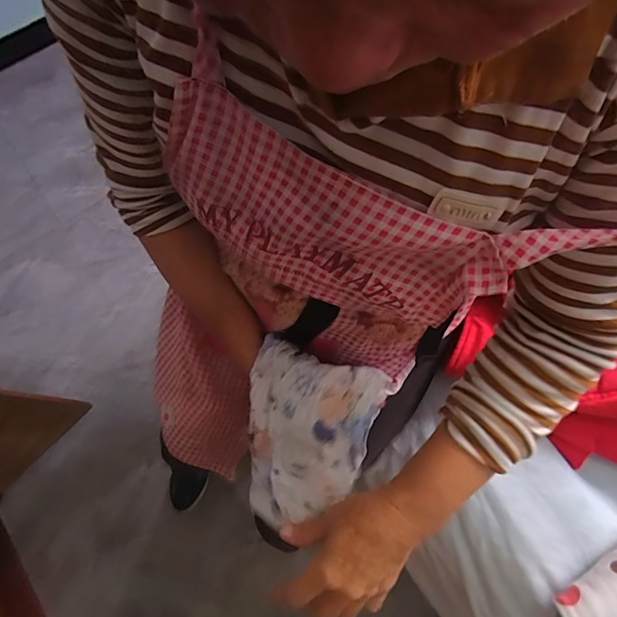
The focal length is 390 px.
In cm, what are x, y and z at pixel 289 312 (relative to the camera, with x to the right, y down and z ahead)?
(-1.9, 0.4, 39.9)

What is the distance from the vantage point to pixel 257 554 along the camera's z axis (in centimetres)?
96.4

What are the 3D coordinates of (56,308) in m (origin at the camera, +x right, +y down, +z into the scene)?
(-0.753, 0.001, 1.162)

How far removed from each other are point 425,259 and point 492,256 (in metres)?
0.042

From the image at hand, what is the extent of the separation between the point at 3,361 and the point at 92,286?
31.5 centimetres

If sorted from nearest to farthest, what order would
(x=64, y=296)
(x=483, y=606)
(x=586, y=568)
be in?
(x=586, y=568), (x=483, y=606), (x=64, y=296)

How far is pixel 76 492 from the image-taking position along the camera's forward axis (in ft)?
3.276

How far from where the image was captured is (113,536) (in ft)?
3.161

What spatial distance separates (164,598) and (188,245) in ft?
3.063

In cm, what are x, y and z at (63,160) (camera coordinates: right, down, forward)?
(-88.9, -53.8, 141.3)

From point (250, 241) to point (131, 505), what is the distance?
977 millimetres

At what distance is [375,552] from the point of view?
325 mm

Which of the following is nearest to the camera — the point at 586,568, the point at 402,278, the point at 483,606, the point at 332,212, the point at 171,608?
the point at 332,212

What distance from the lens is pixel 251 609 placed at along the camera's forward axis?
3.017 ft

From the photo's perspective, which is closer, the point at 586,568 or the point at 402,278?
the point at 402,278

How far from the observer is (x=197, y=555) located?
0.961m

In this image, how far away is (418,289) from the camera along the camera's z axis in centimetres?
29.3

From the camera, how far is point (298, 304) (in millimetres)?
387

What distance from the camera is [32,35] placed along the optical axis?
158.9 cm

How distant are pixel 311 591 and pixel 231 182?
34.3 centimetres

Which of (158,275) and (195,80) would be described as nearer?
(195,80)

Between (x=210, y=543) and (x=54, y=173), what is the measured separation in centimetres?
131.9

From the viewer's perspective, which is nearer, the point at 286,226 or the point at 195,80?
the point at 195,80
